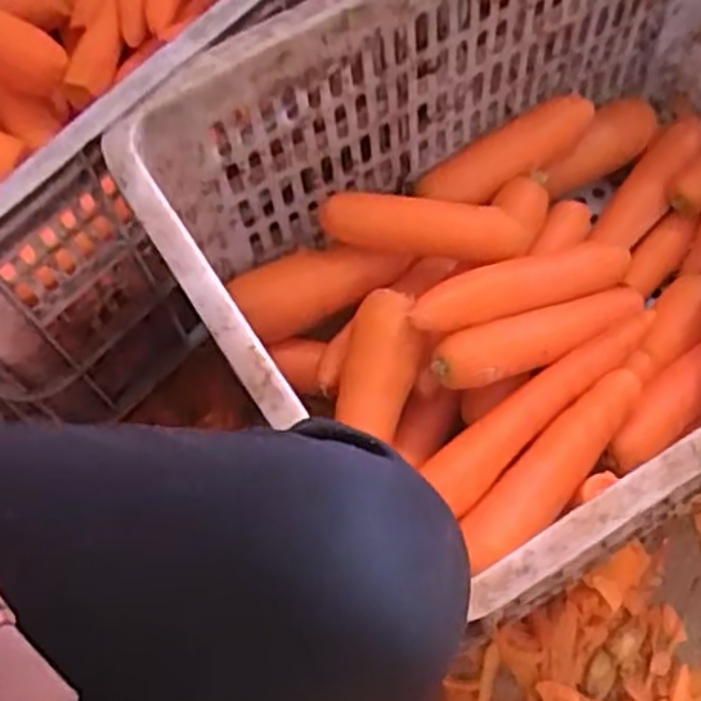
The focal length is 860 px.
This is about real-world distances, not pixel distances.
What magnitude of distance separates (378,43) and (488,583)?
349 mm

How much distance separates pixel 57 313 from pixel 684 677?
0.522m

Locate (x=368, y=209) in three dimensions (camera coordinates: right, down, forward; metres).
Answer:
(0.016, -0.100, 0.652)

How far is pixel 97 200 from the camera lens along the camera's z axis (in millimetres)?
568

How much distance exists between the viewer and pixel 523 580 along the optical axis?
1.292 feet

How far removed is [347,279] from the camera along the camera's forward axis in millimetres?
668

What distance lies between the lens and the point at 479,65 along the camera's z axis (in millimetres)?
637

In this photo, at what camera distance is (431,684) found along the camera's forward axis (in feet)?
0.940

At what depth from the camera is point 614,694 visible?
23.89 inches

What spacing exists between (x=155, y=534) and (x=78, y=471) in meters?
0.044

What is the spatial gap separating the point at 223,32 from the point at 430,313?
0.209 m

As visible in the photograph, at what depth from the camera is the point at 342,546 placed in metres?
0.280

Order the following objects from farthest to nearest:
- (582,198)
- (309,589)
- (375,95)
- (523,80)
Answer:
(582,198)
(523,80)
(375,95)
(309,589)

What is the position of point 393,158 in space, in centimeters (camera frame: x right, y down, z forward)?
(3.5, -14.0, 67.3)

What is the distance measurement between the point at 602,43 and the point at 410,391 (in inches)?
12.55

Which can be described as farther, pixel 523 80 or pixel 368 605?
pixel 523 80

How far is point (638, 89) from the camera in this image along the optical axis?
2.565 ft

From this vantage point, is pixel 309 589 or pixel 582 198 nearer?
pixel 309 589

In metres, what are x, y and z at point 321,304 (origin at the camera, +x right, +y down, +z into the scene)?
(-0.020, -0.032, 0.671)

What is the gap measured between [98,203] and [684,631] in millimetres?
520

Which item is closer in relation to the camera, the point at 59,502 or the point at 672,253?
the point at 59,502

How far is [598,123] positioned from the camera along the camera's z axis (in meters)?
0.723

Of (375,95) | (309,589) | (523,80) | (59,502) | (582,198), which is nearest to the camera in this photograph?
(309,589)
